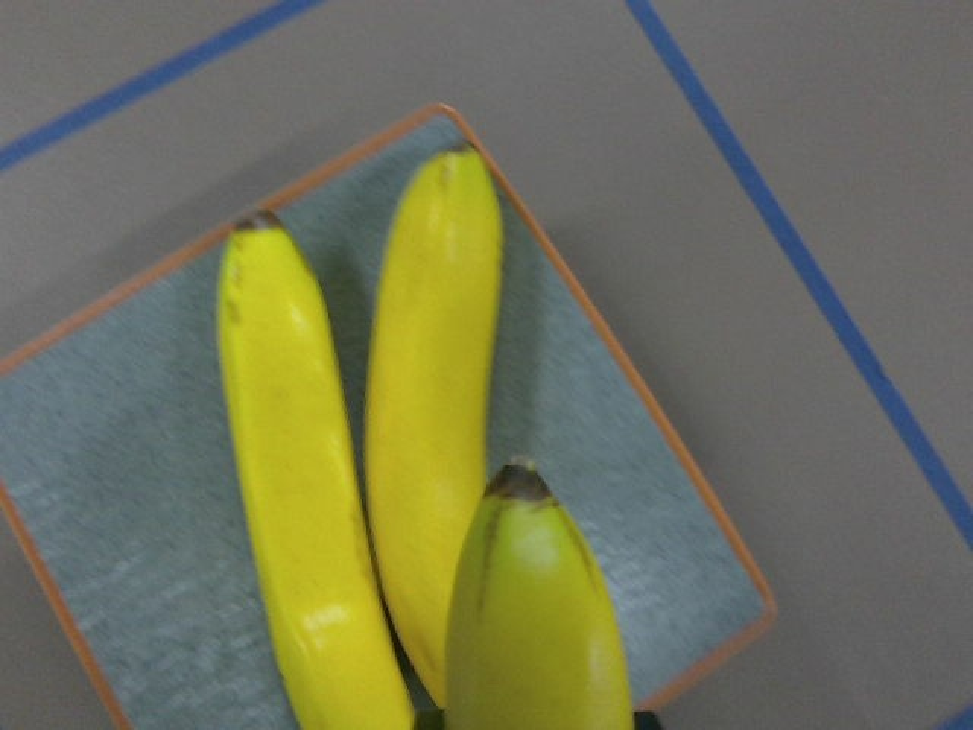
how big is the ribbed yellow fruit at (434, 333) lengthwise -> ~172 mm.
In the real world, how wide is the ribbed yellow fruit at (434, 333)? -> ~41 mm.
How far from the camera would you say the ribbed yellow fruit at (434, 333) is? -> ~236 mm.
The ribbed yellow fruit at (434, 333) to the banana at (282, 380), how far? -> ~53 mm.
